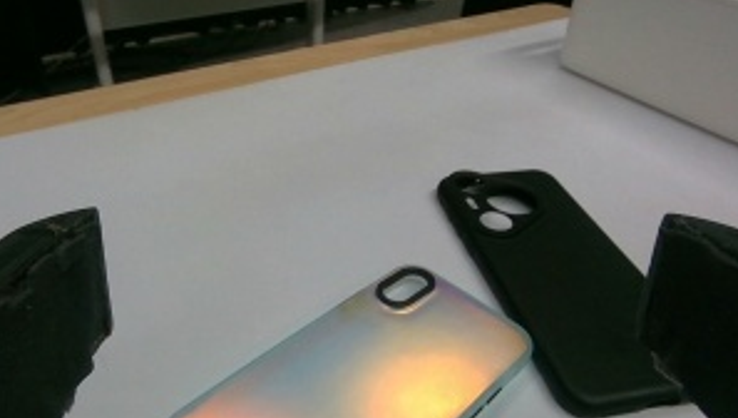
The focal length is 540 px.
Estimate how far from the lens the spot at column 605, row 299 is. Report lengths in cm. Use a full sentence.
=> The distance from the camera to the spot at column 605, row 299 is 26.2 centimeters.
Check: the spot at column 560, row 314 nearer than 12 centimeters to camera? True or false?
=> False
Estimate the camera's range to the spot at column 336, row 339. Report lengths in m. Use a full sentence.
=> Relative to the camera, the spot at column 336, row 339 sits at a depth of 0.231 meters.
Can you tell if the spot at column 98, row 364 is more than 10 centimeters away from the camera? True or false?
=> True
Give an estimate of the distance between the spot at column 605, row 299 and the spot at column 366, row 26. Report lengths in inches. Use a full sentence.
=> A string stretched from the spot at column 605, row 299 to the spot at column 366, row 26 would measure 90.6 inches.
